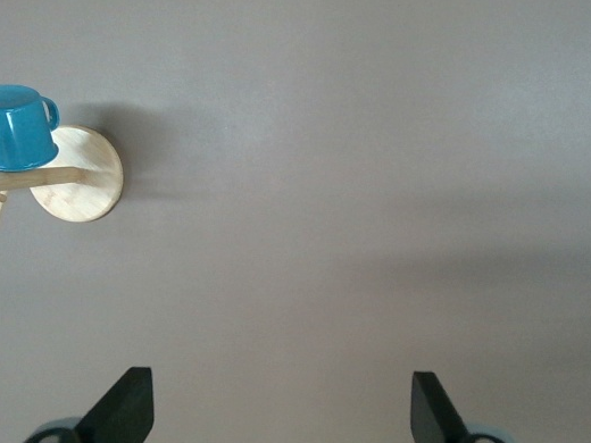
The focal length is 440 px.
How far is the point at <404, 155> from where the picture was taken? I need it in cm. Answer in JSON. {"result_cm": 57.8}
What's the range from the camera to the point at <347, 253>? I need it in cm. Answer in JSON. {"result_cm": 60.4}
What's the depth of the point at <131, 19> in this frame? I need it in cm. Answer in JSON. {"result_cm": 57.6}
